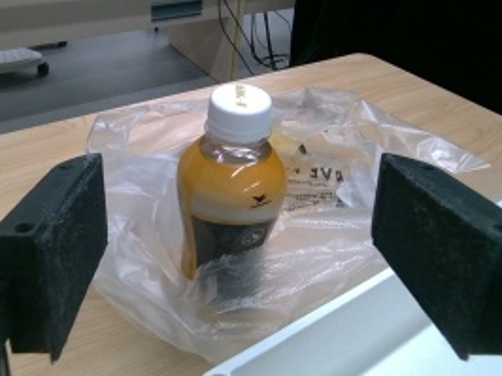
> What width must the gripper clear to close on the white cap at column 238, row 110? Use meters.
0.029m
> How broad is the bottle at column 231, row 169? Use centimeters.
5.4cm
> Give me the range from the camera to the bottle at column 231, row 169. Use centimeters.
19.6cm
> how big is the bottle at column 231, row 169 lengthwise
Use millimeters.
86mm
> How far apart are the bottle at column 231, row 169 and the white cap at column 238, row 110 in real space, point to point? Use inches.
1.1in
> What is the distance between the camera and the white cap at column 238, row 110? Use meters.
0.184m
